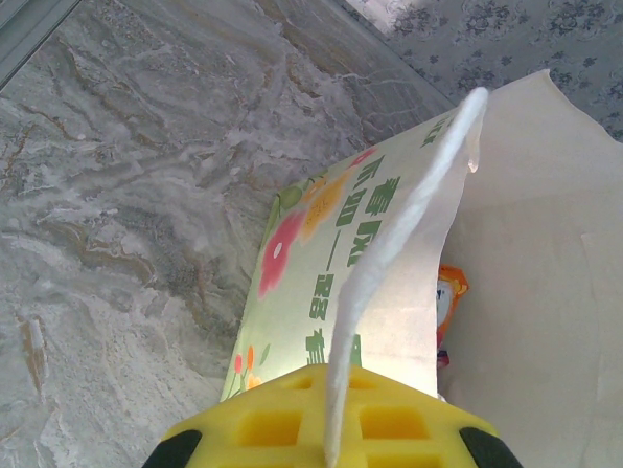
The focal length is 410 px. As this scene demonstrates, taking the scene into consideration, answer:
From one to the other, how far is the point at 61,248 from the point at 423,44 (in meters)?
0.457

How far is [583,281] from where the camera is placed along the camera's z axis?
24.7cm

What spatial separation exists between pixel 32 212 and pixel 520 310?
0.355 m

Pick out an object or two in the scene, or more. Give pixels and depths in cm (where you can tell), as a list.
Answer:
- paper bag (306, 263)
- orange packet (448, 294): 28.7 cm

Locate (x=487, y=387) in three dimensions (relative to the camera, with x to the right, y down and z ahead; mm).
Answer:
(130, 114, 299)

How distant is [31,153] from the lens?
0.305 meters

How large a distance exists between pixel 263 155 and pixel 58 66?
18.0cm

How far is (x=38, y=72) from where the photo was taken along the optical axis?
1.039 ft

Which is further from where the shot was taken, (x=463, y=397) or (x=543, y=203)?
(x=463, y=397)

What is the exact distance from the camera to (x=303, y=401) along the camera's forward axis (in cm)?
7.2

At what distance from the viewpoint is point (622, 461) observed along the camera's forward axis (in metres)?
0.216

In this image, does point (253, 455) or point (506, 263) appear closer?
point (253, 455)

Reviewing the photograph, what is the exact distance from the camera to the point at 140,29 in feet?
1.184

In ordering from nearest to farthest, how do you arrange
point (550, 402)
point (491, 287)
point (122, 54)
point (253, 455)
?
1. point (253, 455)
2. point (550, 402)
3. point (491, 287)
4. point (122, 54)

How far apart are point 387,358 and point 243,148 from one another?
30.1 cm

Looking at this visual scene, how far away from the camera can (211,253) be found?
35.6cm

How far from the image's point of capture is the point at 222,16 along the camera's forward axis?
402 mm

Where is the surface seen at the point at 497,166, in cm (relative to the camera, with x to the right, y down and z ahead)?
(10.2, -3.7, 22.2)
